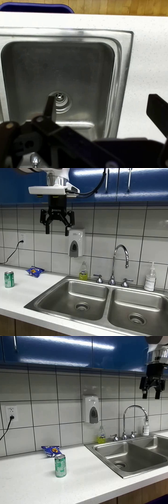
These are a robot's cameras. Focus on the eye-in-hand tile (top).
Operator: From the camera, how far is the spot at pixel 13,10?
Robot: The spot at pixel 13,10 sits about 0.796 m away.
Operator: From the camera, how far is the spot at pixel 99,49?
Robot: The spot at pixel 99,49 sits about 0.632 m away.
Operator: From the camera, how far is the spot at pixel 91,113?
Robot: The spot at pixel 91,113 sits about 0.769 m away.
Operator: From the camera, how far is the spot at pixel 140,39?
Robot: The spot at pixel 140,39 sits about 0.538 m away.
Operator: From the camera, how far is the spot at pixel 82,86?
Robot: The spot at pixel 82,86 sits about 0.714 m away.
